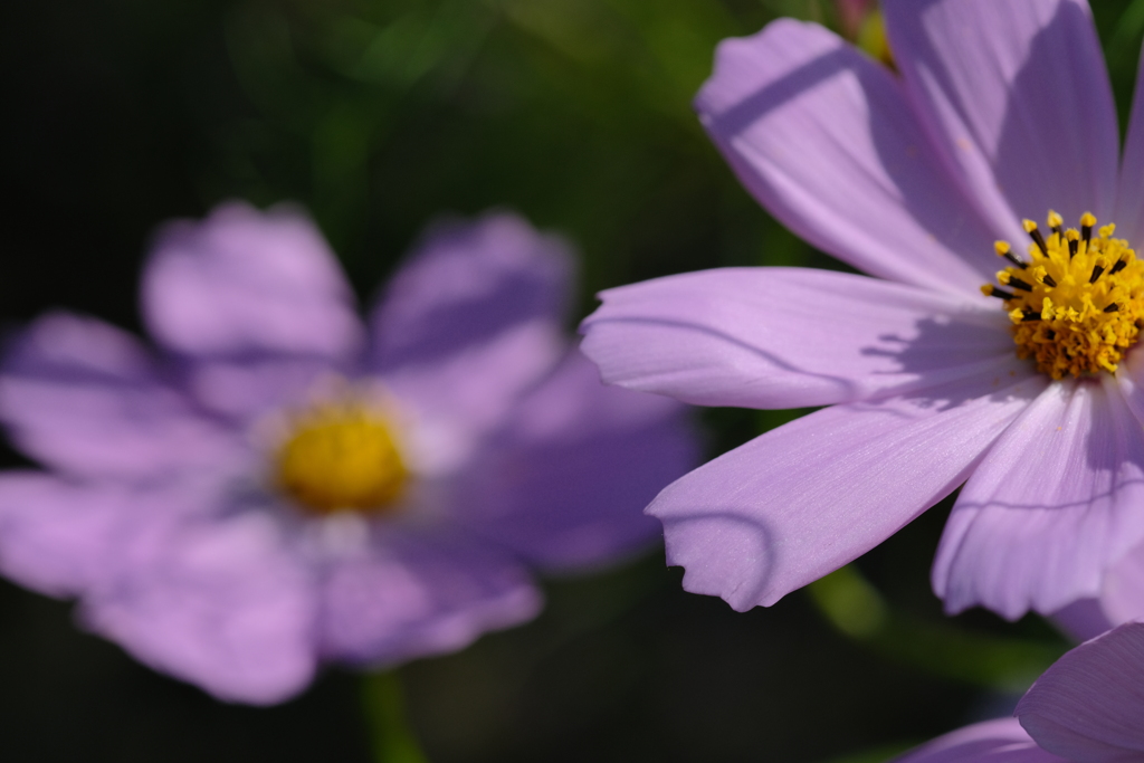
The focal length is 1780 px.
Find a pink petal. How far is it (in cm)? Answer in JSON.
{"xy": [788, 336], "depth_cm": 11.8}
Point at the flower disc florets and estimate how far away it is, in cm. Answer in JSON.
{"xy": [341, 460], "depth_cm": 18.7}
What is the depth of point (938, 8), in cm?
12.0
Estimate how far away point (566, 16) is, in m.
0.21
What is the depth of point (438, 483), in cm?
19.5
